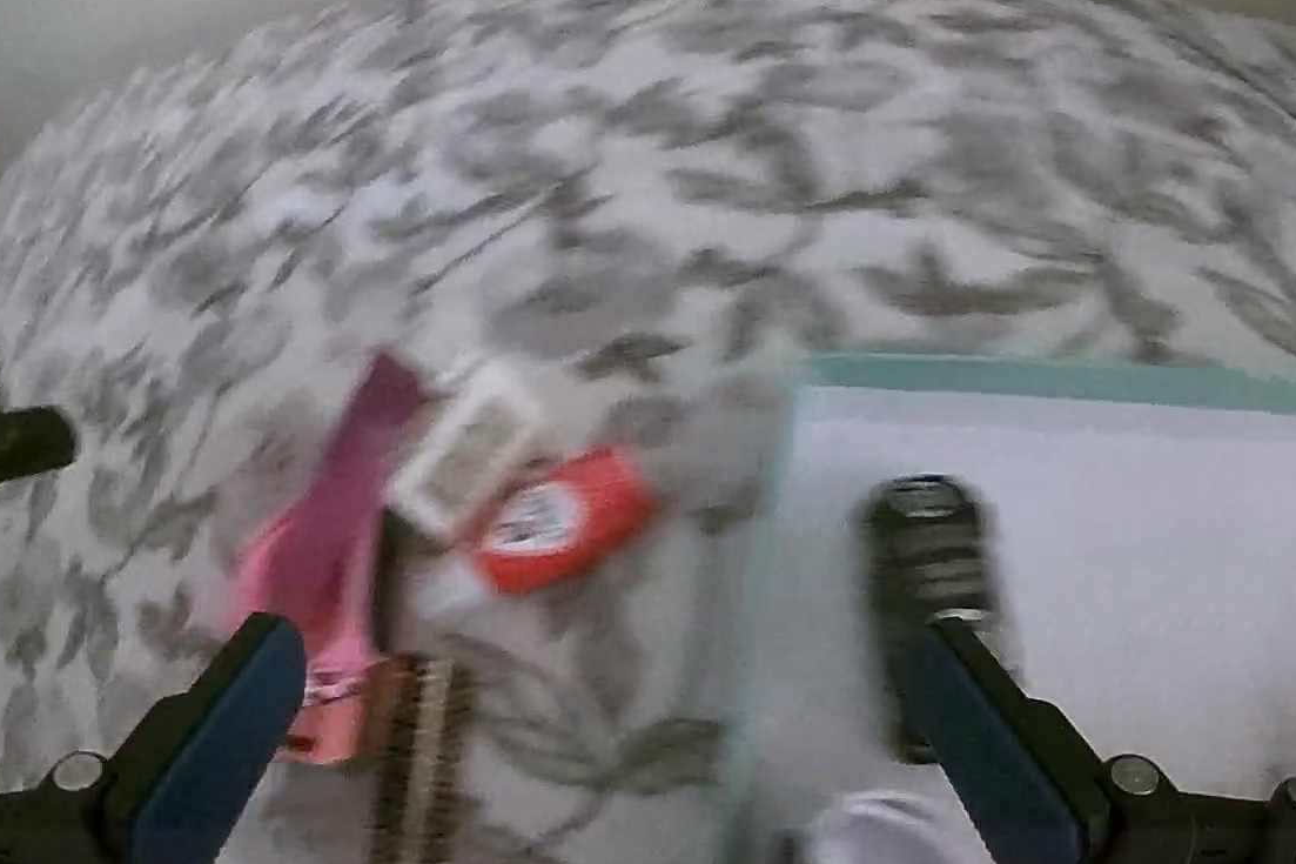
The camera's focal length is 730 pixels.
[request] If you cropped rows off the bottom of the photo one at a time, which of the red-and-white packet near (564, 526) or the brown ridged comb would disappear first?
[reply] The brown ridged comb
[request] Would the centre of the photo get closer to the pink clip if the pink clip were nudged slightly leftward?
[reply] No
[request] With a dark bar growing down from the image's top, would the brown ridged comb stay uncovered longer than the red-and-white packet near (564, 526)?
[reply] Yes
